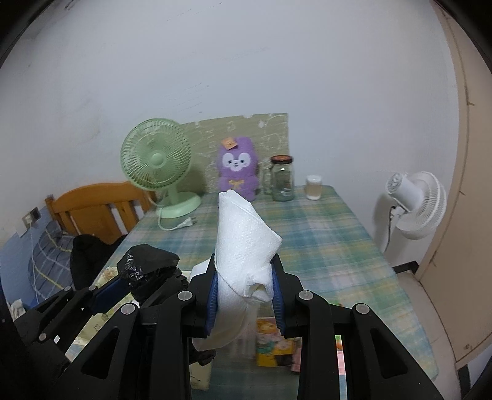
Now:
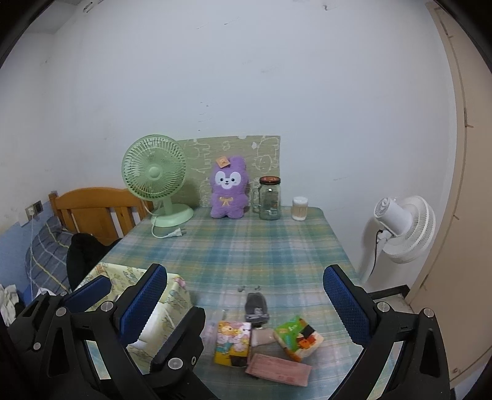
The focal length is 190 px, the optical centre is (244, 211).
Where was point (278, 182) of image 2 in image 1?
[291, 161]
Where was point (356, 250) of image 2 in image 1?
[368, 227]
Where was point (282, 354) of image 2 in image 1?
hidden
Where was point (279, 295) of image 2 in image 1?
[310, 281]
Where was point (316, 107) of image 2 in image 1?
[322, 83]
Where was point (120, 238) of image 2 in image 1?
[124, 234]
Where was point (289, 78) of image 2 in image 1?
[292, 54]
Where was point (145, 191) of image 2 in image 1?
[148, 181]
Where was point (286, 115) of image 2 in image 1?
[292, 91]
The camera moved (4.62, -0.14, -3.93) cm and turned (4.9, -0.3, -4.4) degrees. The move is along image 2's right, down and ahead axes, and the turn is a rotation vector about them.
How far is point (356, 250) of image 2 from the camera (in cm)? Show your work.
In image 1: (368, 227)
Lens distortion: too large to triangulate
Depth by eye ≈ 82.6 cm
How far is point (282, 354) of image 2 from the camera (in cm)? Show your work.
In image 1: hidden, so can't triangulate
Depth by eye ≈ 23.8 cm
